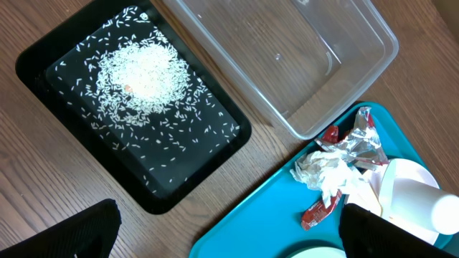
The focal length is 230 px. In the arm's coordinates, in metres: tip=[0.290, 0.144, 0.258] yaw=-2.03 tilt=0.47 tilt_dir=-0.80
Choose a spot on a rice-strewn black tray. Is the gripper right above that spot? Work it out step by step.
Rice-strewn black tray: at (161, 149)
Spot straight below the gripper: (199, 149)
Error right in the picture ≈ -0.057 m
Error up in the picture ≈ 0.001 m
Picture right, in the arm's axes = (cos(yaw), sin(yaw)) = (cos(-2.03), sin(-2.03)) = (-0.443, -0.896)
Picture up, in the arm's axes = (-sin(yaw), cos(yaw)) = (0.896, -0.443)
Move = error right · picture right + error up · picture up = -0.057 · (-0.443, -0.896) + 0.001 · (0.896, -0.443) = (0.026, 0.051) m
New position = tip + move = (0.290, 0.144) + (0.026, 0.051) = (0.316, 0.195) m
Distance to move = √(0.026² + 0.051²) = 0.057 m
Lined up (within 0.02 m)? 0.057 ≥ 0.02, so no
